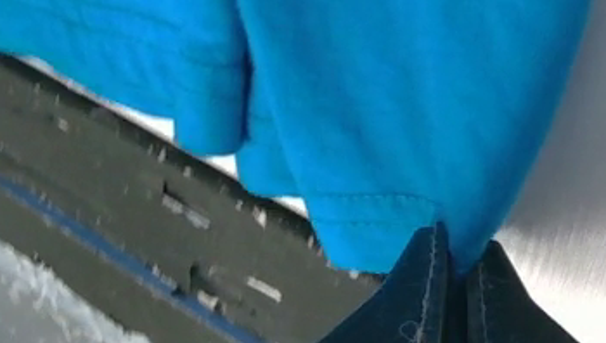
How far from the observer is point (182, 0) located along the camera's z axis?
0.166 meters

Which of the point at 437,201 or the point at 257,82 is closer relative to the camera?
the point at 437,201

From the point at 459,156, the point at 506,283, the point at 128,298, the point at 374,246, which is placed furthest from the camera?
the point at 128,298

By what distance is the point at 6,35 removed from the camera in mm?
227

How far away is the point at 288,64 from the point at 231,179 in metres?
0.066

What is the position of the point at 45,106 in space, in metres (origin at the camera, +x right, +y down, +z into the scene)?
(-0.077, -0.020, 0.255)

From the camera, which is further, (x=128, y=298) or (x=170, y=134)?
(x=128, y=298)

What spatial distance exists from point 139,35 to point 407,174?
77 millimetres

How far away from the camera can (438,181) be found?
140mm

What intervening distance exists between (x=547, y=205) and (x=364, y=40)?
47 millimetres

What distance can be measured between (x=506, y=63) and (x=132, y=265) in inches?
7.31

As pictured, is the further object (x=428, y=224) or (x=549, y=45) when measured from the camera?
(x=428, y=224)

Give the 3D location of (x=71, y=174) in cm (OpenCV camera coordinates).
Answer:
(-7.4, 0.1, 27.0)

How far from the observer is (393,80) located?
0.449ft

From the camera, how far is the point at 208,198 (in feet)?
0.722

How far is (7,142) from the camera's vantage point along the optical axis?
0.945ft

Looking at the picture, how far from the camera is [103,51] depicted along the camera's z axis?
0.199 metres

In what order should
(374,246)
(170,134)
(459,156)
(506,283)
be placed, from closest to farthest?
(506,283) < (459,156) < (374,246) < (170,134)

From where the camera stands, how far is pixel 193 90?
17.7 centimetres

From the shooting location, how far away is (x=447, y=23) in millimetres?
122

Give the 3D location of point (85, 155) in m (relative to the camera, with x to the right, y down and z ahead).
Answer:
(-0.066, -0.005, 0.255)

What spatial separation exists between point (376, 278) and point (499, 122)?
7.4 cm

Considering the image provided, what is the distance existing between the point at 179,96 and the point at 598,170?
0.100 metres
